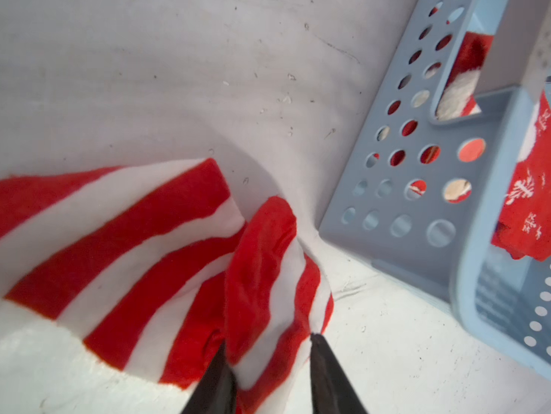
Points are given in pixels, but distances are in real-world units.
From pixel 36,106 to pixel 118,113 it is 2.5 cm.
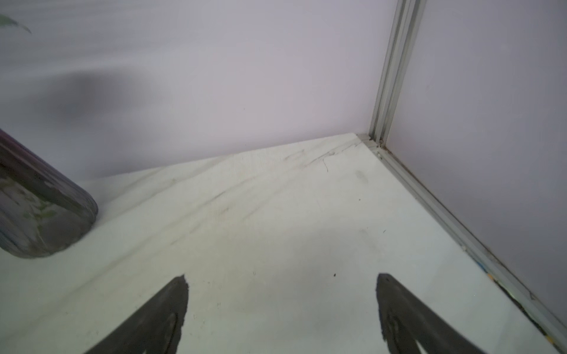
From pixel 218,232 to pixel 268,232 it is 7.4 cm.
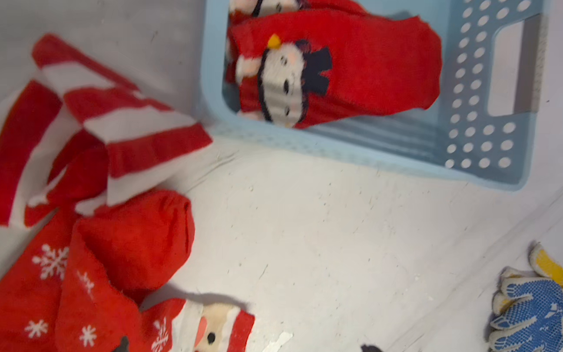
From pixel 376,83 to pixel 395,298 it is 20.9 cm.
